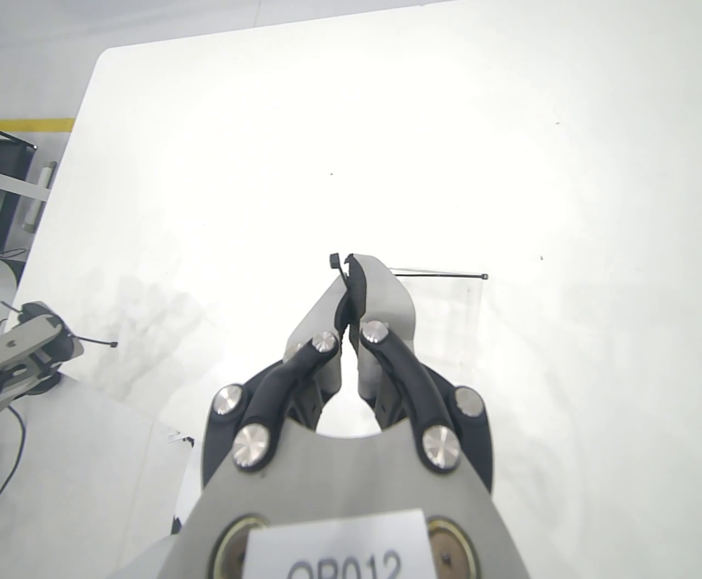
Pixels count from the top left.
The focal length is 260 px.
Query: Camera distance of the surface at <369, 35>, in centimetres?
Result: Around 31.3 centimetres.
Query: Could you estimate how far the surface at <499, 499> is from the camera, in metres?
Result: Around 0.217 metres.
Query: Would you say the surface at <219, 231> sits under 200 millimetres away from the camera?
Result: No.
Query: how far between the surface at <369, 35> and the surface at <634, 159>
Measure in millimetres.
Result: Around 322 millimetres.
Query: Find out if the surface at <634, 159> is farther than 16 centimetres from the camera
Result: Yes.
